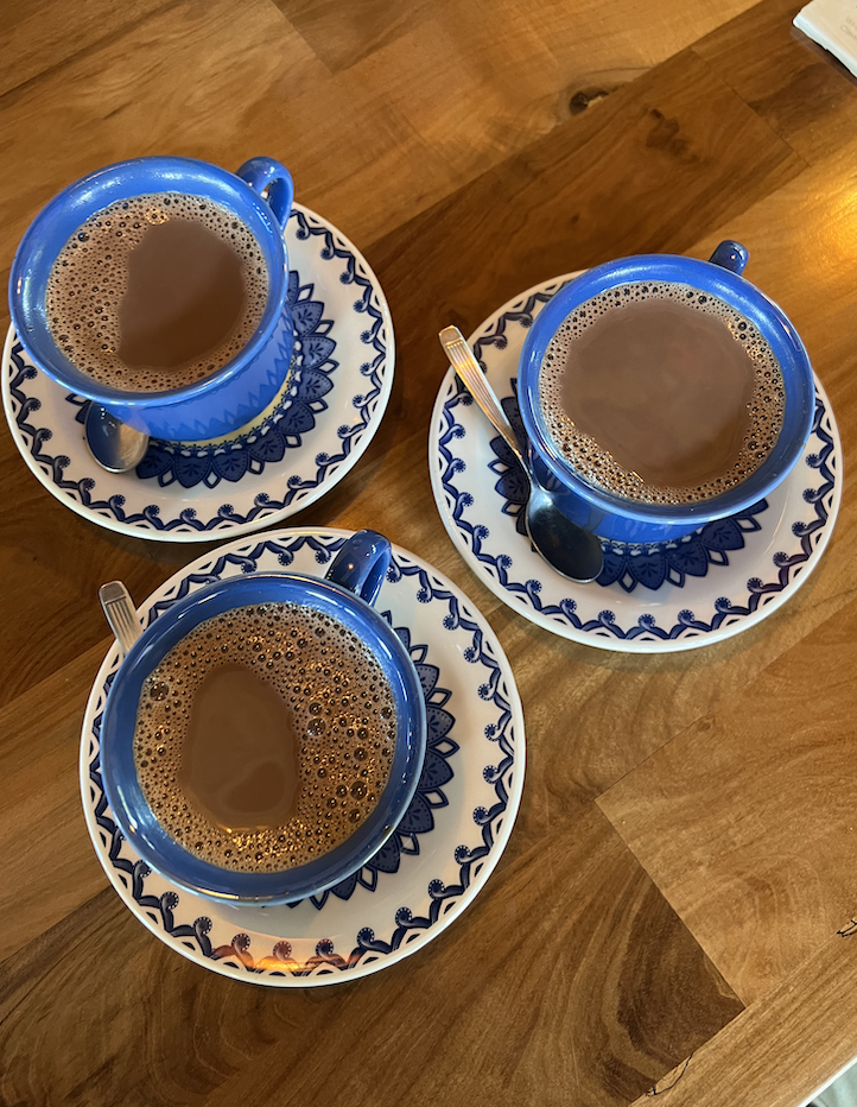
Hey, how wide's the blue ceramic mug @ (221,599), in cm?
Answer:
~9.7 cm.
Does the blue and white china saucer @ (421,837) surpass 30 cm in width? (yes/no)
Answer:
No.
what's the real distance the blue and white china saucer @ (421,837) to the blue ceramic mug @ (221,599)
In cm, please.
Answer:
~10.1 cm.
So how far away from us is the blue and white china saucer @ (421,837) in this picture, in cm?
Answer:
~45.9 cm.
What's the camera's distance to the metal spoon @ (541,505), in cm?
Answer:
~48.3 cm.
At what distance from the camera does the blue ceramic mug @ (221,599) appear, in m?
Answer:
~0.443 m.
